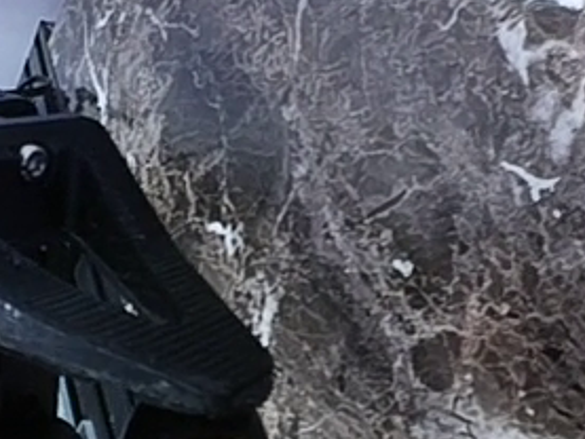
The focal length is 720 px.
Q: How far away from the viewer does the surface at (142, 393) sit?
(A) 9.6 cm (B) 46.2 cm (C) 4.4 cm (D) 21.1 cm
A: A
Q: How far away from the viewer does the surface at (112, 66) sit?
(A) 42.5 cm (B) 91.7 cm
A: A
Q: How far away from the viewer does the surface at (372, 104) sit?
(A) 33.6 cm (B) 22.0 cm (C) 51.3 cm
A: B
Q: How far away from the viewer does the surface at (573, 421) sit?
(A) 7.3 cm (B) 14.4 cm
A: B
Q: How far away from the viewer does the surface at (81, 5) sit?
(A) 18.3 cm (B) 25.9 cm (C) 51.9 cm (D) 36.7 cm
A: C
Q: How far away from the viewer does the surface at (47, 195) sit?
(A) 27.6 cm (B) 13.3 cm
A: B
